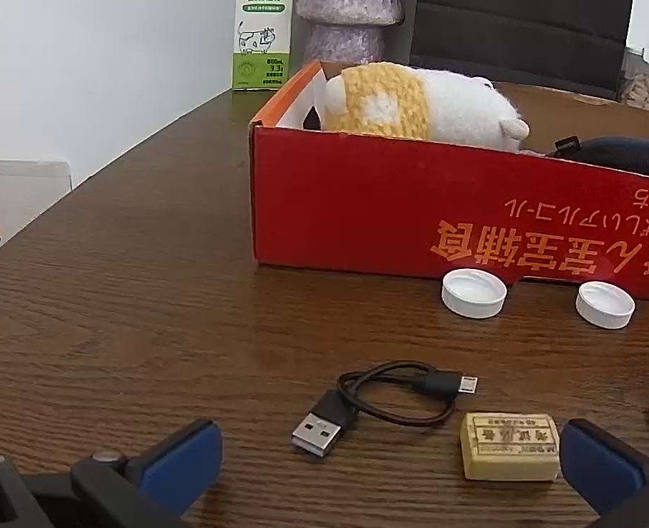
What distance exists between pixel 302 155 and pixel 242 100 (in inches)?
15.81

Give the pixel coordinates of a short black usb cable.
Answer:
[389,397]

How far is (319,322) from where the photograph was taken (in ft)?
0.75

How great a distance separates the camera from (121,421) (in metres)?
0.17

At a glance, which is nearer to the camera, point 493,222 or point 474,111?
point 493,222

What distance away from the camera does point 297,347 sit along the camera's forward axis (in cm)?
21.5

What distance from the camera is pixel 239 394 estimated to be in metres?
0.19

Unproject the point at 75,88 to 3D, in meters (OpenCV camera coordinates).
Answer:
(-0.429, -0.298, 0.803)

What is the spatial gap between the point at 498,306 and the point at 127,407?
164 millimetres

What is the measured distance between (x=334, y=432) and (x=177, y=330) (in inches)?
3.55

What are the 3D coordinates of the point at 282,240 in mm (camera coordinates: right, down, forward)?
(-20, -11, 257)

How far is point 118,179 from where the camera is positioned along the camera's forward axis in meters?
0.37

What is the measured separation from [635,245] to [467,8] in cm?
42.9

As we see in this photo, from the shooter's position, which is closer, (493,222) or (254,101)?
(493,222)

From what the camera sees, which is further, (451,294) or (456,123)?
(456,123)

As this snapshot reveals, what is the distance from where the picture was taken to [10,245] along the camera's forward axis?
0.935ft

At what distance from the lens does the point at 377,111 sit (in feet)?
0.91

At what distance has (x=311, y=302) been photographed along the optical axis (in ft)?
0.80
